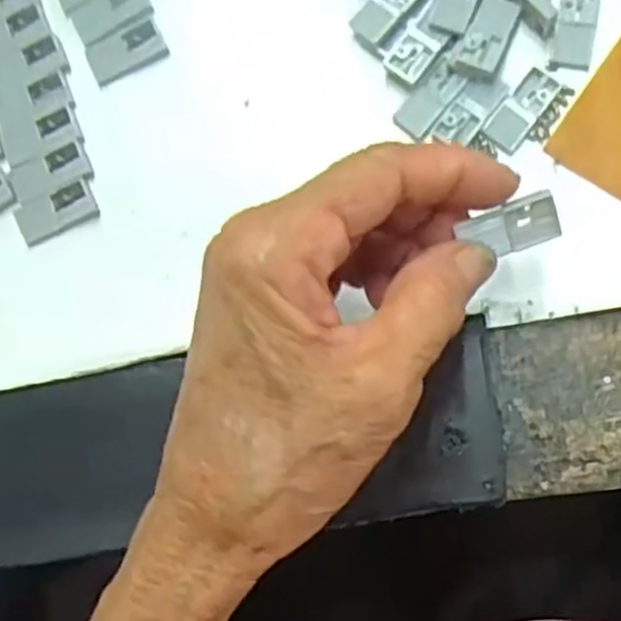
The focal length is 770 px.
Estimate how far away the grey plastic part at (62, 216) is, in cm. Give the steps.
Opposite edges: (19, 228), (93, 194)
Actual span ≈ 2.8 cm
Span in the image = √((93 - 19)² + (228 - 194)²) = 81 px
Distance from the camera = focal length × actual span / span in the image = 770 × 2.8 / 81 = 26.6 cm
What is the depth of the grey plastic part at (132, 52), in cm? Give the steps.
Opposite edges: (91, 68), (161, 35)
Actual span ≈ 2.7 cm
Span in the image = √((161 - 91)² + (68 - 35)²) = 77 px
Distance from the camera = focal length × actual span / span in the image = 770 × 2.7 / 77 = 27.0 cm
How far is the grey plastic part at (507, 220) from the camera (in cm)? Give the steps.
Opposite edges: (456, 238), (554, 202)
Actual span ≈ 2.8 cm
Span in the image = √((554 - 456)² + (238 - 202)²) = 104 px
Distance from the camera = focal length × actual span / span in the image = 770 × 2.8 / 104 = 20.7 cm
